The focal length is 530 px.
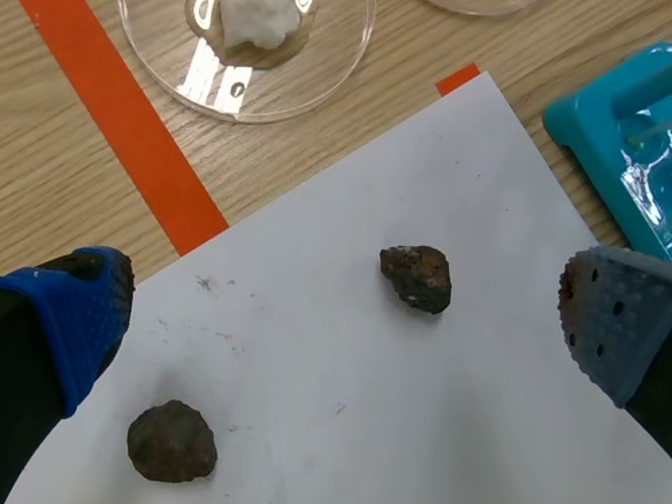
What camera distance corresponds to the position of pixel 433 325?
7.63 inches

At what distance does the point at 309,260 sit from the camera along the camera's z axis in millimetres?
189

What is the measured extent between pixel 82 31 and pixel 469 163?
150 mm

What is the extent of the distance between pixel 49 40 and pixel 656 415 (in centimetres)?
20.8

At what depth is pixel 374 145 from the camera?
0.200 metres

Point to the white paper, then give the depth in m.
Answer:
[433,483], 0.185 m

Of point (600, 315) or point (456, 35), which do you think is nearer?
point (600, 315)

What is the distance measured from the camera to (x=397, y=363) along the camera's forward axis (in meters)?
0.189

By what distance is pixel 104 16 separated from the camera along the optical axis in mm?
188

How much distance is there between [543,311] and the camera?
203 millimetres

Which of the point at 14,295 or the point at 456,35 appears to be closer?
the point at 14,295

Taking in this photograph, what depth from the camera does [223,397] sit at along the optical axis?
17.5 cm

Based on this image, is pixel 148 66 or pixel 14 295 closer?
pixel 14 295

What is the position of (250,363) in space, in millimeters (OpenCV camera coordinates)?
(-29, 38, 179)

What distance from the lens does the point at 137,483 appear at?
0.166 meters

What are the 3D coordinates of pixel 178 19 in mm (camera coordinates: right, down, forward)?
(-58, -85, 193)

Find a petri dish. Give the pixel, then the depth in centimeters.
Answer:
(332, 57), 20.2 centimeters

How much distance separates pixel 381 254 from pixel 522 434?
8.4cm

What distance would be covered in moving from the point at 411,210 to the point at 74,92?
0.128m

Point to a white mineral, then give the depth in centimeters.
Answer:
[247, 4], 18.4 centimeters
